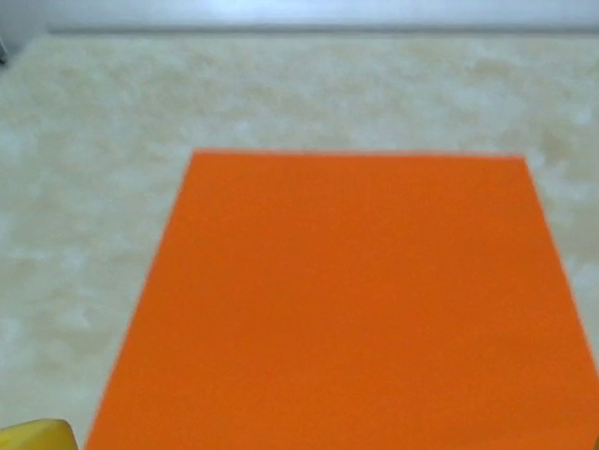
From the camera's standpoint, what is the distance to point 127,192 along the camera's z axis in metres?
0.299

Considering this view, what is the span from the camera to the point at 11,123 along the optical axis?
36.0cm

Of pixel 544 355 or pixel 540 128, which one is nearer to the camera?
pixel 544 355

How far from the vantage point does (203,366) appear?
0.212 m

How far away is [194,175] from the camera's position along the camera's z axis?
30.6 centimetres

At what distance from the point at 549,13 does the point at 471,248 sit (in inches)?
11.09

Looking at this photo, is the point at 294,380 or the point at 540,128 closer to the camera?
the point at 294,380

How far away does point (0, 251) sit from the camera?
269 millimetres

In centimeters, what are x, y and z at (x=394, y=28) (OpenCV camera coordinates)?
(8.0, -16.5, 44.4)

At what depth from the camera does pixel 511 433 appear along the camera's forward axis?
181 mm

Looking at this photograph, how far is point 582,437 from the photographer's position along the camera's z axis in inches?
7.01

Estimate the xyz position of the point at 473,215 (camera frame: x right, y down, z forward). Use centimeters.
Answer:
(9.1, -0.5, 26.8)

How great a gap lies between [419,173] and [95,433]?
0.684ft

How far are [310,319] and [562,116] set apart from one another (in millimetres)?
227

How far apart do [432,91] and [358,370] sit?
0.227 m

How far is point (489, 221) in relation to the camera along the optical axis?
26.4cm

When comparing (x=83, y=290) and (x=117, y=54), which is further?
(x=117, y=54)

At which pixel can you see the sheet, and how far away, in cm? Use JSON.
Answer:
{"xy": [358, 324], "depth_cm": 22.2}
